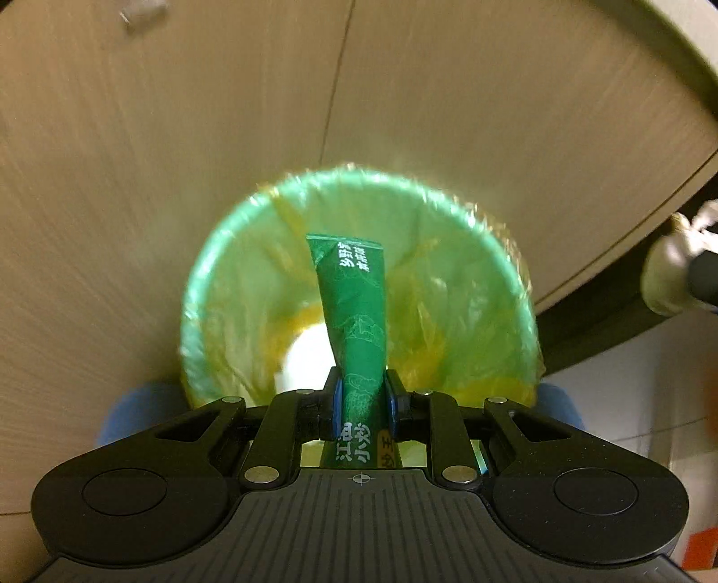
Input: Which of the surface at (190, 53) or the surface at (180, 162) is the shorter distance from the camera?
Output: the surface at (190, 53)
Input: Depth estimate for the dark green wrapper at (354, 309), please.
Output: 6.4 inches
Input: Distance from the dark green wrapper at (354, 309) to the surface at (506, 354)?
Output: 8.5 inches
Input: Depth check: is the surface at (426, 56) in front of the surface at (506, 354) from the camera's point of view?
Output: yep
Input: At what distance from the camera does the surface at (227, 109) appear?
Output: 8.6 inches
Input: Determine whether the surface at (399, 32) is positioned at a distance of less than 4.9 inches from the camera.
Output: nope
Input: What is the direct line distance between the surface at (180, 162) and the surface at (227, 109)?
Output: 2.3 inches
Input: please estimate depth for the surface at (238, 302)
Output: 12.5 inches
